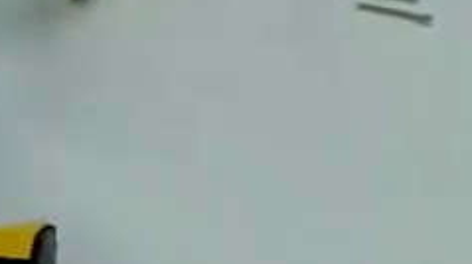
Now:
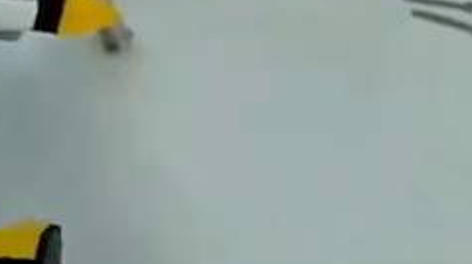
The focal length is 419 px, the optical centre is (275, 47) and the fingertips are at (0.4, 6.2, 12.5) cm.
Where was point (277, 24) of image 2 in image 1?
[231, 26]
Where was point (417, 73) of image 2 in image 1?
[367, 66]
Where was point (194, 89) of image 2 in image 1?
[156, 91]
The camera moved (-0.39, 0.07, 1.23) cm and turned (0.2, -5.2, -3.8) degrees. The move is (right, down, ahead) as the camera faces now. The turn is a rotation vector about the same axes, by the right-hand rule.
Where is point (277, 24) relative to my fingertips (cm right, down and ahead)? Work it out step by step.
In image 1: (231, 26)
Lens distortion: small
Corrected for the turn = (231, 26) rotated by (-0.2, 5.2, 3.8) degrees = (271, 26)
Disparity in x = 271 - 277 = -6 px, too small to triangulate
Depth by eye ≈ 28.5 cm
Right of the camera = (x - centre x) × depth / focal length = (277 - 275) × 28.5 / 419 = 0.1 cm
Down from the camera = (y - centre y) × depth / focal length = (24 - 47) × 28.5 / 419 = -1.6 cm
From the fingertips = (right, down, depth) - fingertips = (0.1, -1.6, 28.5) - (0.4, 6.2, 12.5) = (-0.3, -7.8, 16.0) cm
Between the fingers? no
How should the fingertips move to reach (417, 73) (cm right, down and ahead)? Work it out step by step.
In image 1: (367, 66)
Lens distortion: too large to triangulate
Depth by eye ≈ 23.3 cm
Right of the camera ≈ 8.2 cm
Down from the camera ≈ 1.5 cm
From the fingertips = (right, down, depth) - fingertips = (8.2, 1.5, 23.3) - (0.4, 6.2, 12.5) = (7.8, -4.7, 10.8) cm
Between the fingers? no
